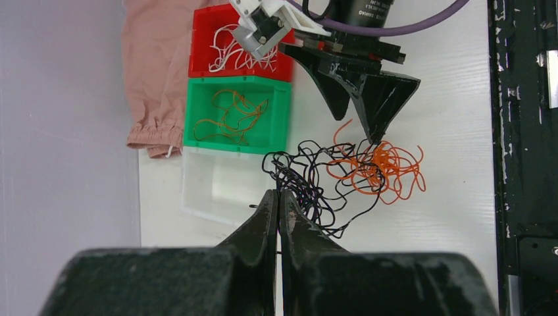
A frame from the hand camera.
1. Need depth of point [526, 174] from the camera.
35.1 centimetres.
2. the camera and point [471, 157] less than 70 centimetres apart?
Yes.
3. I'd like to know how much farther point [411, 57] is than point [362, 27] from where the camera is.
16.5 centimetres.
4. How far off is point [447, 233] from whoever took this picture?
39.3 centimetres.
